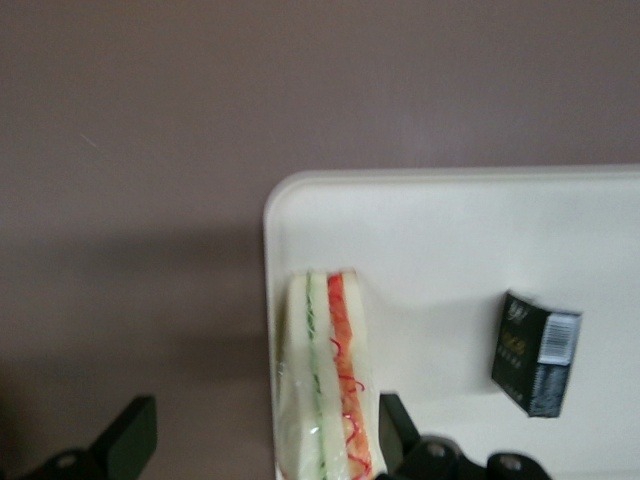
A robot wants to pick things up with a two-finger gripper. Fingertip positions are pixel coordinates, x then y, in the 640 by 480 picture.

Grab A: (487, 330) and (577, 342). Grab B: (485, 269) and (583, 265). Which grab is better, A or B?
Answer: A

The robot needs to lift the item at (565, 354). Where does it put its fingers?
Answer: [[510, 408], [532, 284]]

